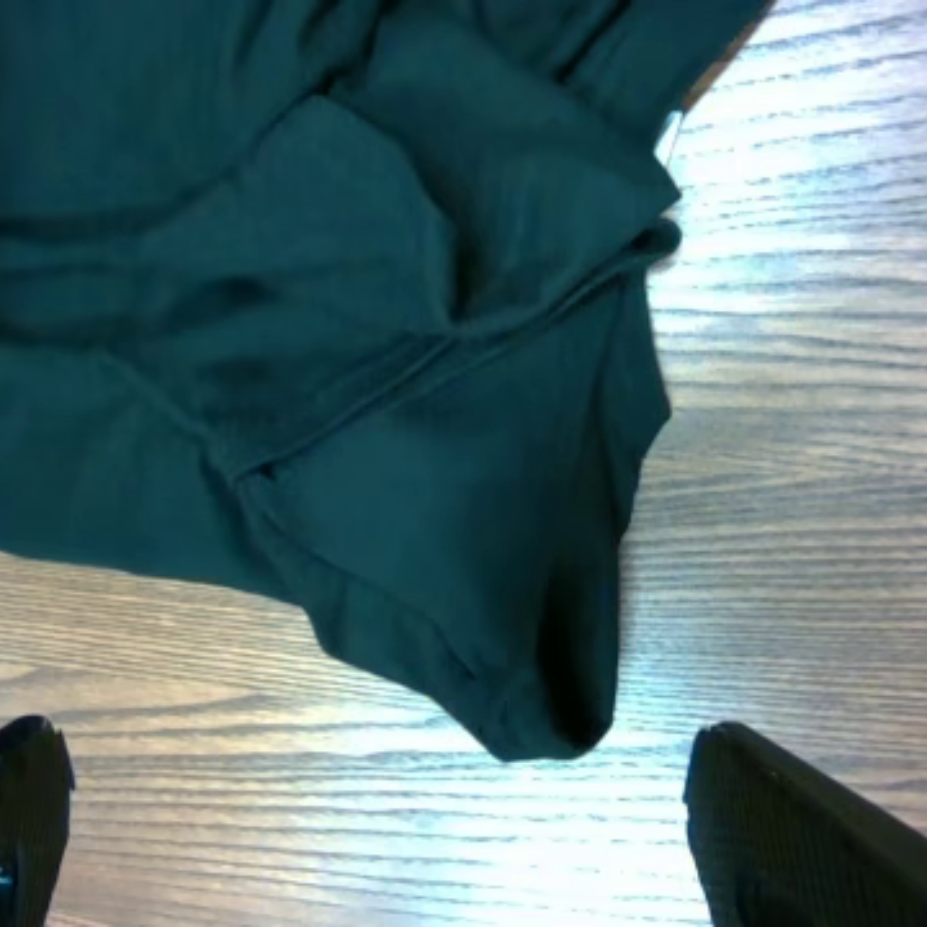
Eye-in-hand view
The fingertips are 19 cm off the table.
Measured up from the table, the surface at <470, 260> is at 3 cm.
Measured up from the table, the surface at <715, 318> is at 0 cm.
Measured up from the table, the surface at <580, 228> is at 4 cm.
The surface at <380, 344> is 2 cm above the table.
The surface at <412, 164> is 4 cm above the table.
